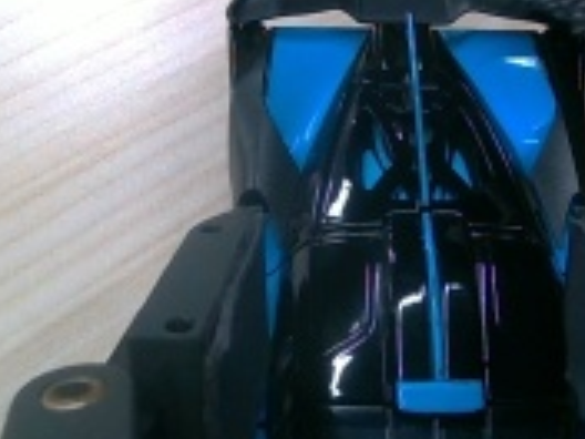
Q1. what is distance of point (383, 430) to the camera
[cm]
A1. 8.3 cm

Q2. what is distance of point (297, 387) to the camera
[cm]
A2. 8.7 cm

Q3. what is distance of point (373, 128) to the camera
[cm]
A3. 10.7 cm

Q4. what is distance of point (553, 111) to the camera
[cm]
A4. 11.5 cm

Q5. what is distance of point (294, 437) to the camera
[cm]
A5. 8.6 cm

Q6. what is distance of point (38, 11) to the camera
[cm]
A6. 18.6 cm

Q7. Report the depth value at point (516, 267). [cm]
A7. 9.3 cm

